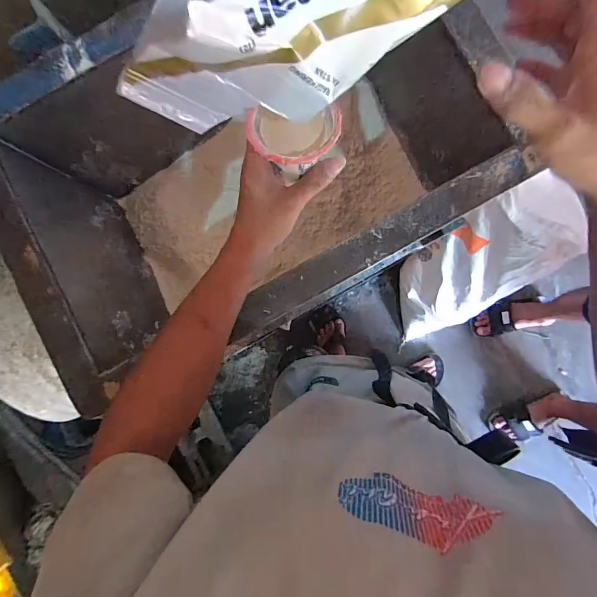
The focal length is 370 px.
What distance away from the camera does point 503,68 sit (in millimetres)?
199

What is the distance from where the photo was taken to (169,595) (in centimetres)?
19.4

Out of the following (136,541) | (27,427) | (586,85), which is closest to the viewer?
(586,85)

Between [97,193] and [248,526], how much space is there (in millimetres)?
602

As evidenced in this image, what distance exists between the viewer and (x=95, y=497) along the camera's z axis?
0.907ft

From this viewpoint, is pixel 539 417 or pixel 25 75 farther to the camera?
pixel 539 417

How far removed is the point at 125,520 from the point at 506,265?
2.696 ft

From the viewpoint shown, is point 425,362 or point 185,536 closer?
point 185,536

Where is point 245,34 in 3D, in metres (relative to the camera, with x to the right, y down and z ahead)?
(-0.023, -0.115, 0.151)

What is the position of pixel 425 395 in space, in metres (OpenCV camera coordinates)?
(0.181, 0.136, 0.543)

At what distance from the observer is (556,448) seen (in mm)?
1201

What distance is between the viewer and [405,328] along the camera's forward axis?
4.284 ft

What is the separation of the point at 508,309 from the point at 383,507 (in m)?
1.207

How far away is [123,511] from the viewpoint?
0.263 meters

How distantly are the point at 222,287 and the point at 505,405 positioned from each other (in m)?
1.292

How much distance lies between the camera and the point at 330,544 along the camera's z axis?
0.197 metres

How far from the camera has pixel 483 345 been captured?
1318mm

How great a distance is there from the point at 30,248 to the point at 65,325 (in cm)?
9.4

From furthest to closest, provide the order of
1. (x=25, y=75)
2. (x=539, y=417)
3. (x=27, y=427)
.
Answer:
(x=539, y=417) > (x=27, y=427) > (x=25, y=75)

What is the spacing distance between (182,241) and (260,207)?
0.364 metres

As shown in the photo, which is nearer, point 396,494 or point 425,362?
point 396,494

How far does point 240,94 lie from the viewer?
0.202 metres

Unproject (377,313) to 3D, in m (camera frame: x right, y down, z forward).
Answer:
(0.285, 0.048, 1.339)
